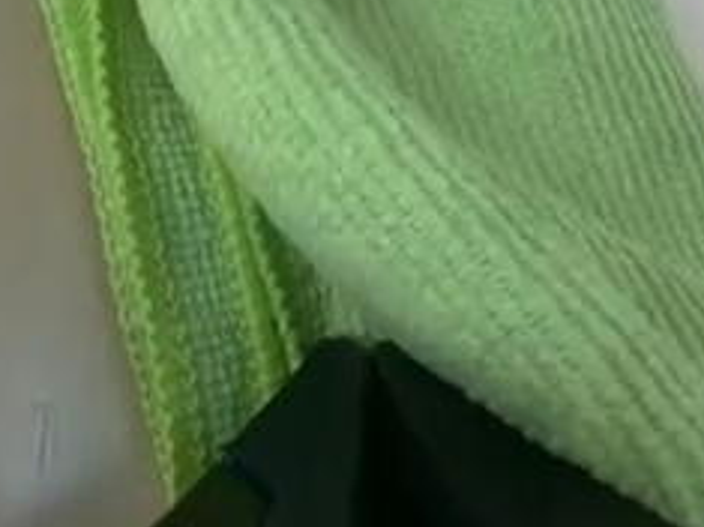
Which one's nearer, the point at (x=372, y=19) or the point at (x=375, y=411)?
the point at (x=375, y=411)
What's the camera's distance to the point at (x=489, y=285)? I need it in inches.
3 inches
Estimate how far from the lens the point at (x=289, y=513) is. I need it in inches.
3 inches
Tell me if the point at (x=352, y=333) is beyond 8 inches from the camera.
nope
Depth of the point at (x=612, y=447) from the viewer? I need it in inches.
3 inches
